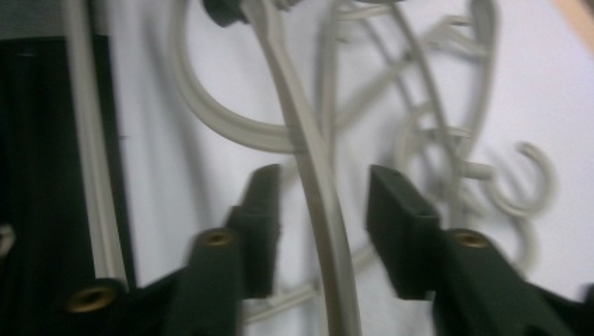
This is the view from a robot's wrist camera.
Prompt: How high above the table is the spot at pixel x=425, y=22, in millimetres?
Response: 0 mm

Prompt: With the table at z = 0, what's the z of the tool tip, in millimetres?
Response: 111 mm

